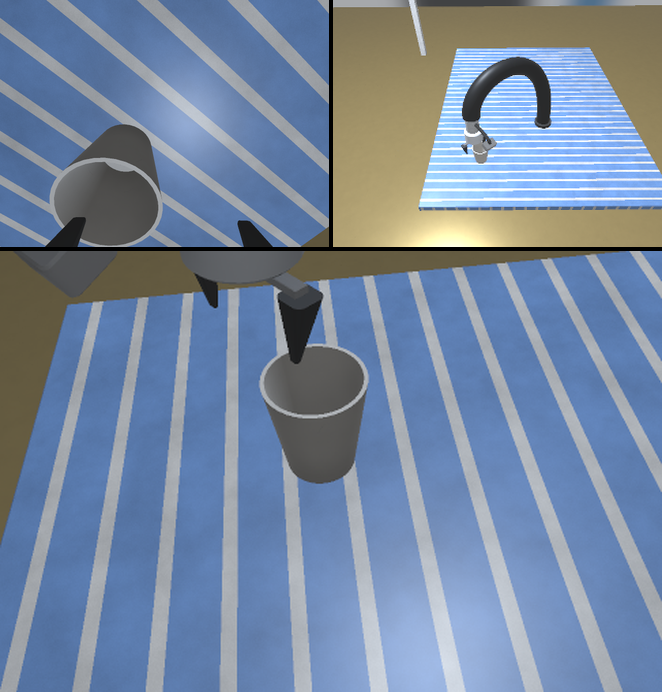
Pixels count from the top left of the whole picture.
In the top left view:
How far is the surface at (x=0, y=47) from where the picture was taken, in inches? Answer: 8.2 in.
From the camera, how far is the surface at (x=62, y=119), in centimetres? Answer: 23.3 cm.
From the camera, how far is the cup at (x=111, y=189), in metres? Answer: 0.225 m.
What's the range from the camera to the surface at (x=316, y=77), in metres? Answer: 0.219 m.
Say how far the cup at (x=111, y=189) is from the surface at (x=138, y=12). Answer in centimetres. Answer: 15.7 cm.
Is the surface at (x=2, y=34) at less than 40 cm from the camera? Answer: Yes.
